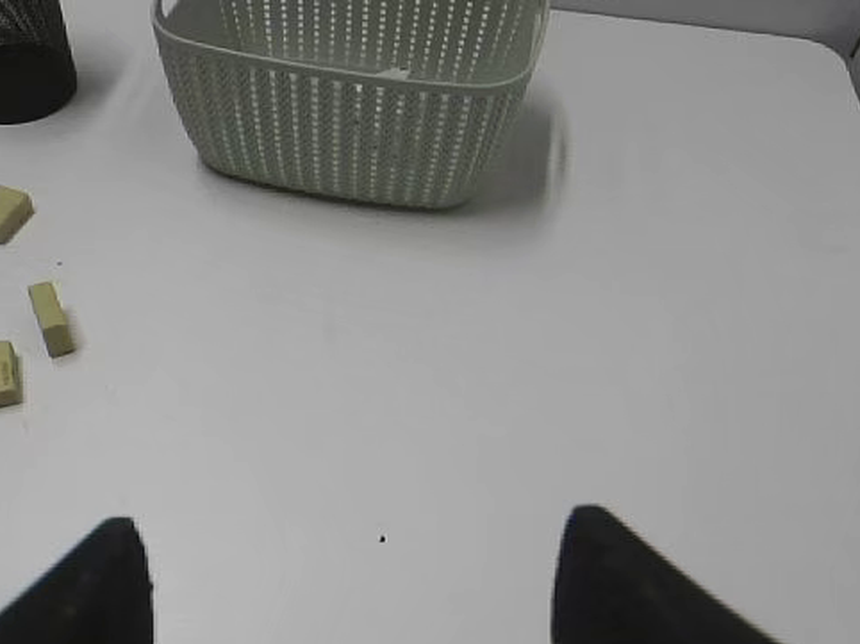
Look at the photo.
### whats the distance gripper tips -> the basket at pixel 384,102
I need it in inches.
About 14.3 in.

